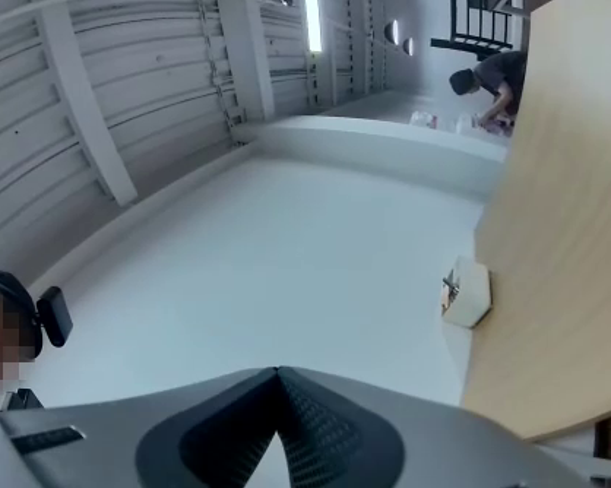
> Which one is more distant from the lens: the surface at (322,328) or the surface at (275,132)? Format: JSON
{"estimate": "surface at (275,132)"}
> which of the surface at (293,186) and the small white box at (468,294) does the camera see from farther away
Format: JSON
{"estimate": "surface at (293,186)"}
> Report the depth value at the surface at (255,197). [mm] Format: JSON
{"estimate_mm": 1223}
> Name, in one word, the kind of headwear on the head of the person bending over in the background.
Cap
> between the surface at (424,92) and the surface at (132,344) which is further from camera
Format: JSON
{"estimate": "surface at (424,92)"}
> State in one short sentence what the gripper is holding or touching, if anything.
The gripper does not appear to be holding anything.
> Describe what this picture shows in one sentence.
A wide-angle view from above a gripper shows a white surface with a small open white container beside a light wood-coloured panel, while a person in a dark cap bends over in the background of a room with white walls and exposed beams.
